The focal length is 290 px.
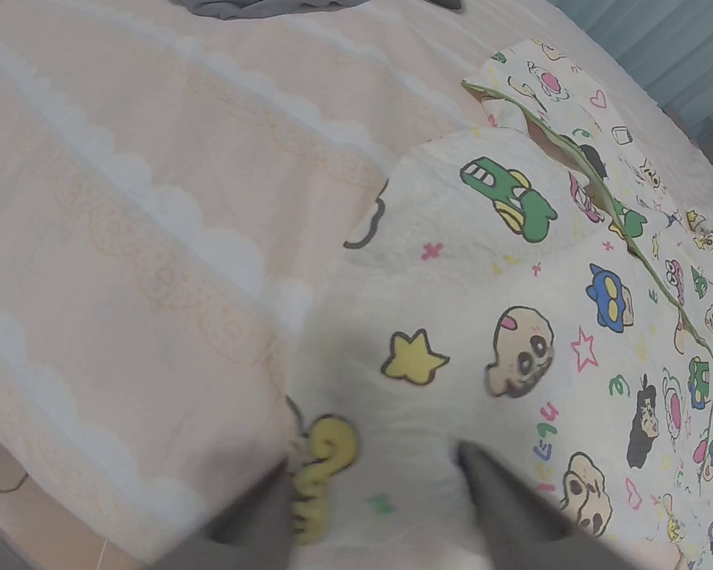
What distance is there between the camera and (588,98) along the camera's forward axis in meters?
0.235

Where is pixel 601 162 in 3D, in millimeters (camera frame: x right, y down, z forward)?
(179, -94, 161)

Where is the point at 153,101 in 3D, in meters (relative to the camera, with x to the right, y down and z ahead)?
(-0.098, -0.087, 0.109)

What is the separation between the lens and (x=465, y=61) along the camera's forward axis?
7.44 inches

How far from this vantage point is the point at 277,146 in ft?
0.380

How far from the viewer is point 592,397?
4.33 inches

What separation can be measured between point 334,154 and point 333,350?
83mm

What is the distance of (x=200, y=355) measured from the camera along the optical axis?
83 millimetres

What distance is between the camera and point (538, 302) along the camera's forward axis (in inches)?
4.69

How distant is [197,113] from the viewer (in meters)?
0.112

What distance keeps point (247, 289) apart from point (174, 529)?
8.2 centimetres

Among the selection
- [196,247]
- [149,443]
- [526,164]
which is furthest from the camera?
[526,164]

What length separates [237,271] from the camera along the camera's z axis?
0.094m

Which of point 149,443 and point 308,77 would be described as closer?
point 149,443

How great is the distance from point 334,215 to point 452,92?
13.5 centimetres

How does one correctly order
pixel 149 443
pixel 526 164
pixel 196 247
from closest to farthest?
pixel 149 443 → pixel 196 247 → pixel 526 164

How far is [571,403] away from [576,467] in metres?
0.030

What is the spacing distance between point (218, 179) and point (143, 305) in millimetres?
53

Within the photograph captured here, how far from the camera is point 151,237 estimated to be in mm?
90

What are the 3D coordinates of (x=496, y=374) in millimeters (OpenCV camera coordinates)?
(51, 33, 96)

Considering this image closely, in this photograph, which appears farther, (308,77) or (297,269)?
(308,77)

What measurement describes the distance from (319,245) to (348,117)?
2.90 inches

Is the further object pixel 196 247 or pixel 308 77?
pixel 308 77
